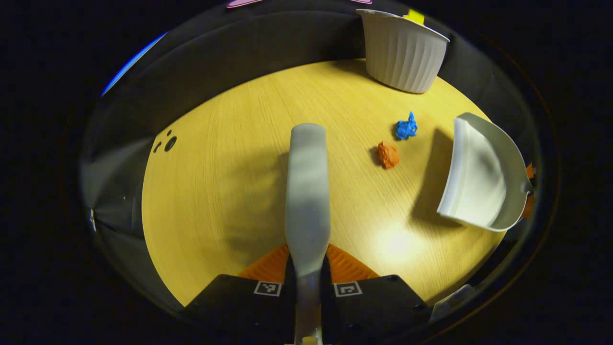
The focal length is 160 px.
[request] What is the direct line distance between the spot at pixel (378, 159) and the small broom @ (307, 191), in meters? Round it.
[reply] 0.13 meters
[request] If I'm looking through this camera, how far away is the small broom @ (307, 191), in meters? Round it.
[reply] 0.11 meters
[request] What depth does the camera see the spot at pixel (378, 159) at, in meters? Round it.
[reply] 0.18 meters
[request] Now determine: the spot at pixel (302, 220) or the spot at pixel (363, 90), which is farther from the camera?
[reply] the spot at pixel (363, 90)
